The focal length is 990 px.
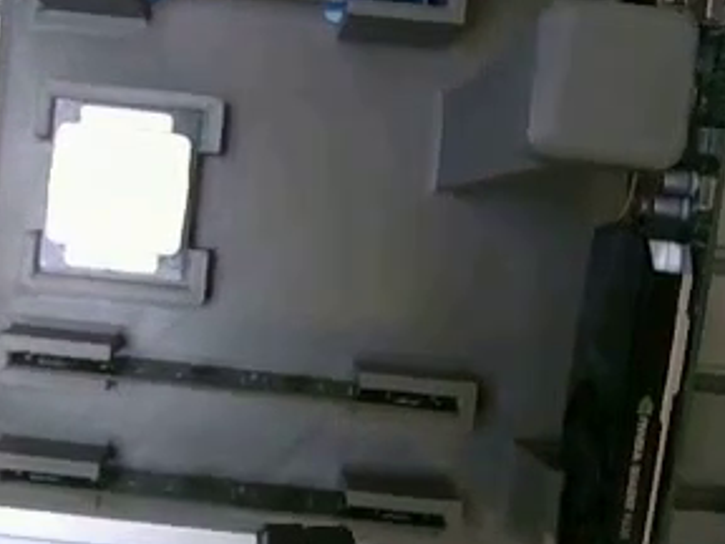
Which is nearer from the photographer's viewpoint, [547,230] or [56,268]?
[56,268]

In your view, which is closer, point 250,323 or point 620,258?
point 620,258

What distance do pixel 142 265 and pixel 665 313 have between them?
0.15m

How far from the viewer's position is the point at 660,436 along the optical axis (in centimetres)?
25.5

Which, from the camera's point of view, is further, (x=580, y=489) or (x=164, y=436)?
(x=164, y=436)

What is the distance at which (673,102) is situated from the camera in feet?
0.61

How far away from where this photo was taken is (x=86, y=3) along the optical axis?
29.1 cm

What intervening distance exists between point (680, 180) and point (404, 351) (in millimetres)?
103

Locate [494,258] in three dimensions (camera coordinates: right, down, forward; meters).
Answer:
(0.041, -0.004, 0.323)

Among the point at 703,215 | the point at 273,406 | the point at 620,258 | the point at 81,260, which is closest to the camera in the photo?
the point at 703,215

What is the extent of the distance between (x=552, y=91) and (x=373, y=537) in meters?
0.18

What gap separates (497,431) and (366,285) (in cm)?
6.3

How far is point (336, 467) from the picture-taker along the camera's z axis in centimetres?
32.0

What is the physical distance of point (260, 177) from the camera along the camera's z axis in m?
0.31

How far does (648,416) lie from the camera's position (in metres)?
0.26

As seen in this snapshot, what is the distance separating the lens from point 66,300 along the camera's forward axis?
30.8 cm

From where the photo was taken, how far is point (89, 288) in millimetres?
300

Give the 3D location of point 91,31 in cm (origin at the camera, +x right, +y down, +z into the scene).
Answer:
(-8.6, -7.7, 30.6)

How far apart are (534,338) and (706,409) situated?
67mm

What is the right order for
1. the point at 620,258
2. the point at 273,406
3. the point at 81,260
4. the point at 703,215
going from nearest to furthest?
1. the point at 703,215
2. the point at 620,258
3. the point at 81,260
4. the point at 273,406

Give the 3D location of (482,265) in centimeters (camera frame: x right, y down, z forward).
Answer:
(3.7, -0.2, 32.2)

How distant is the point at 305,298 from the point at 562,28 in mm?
153

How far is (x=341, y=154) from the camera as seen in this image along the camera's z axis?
316mm
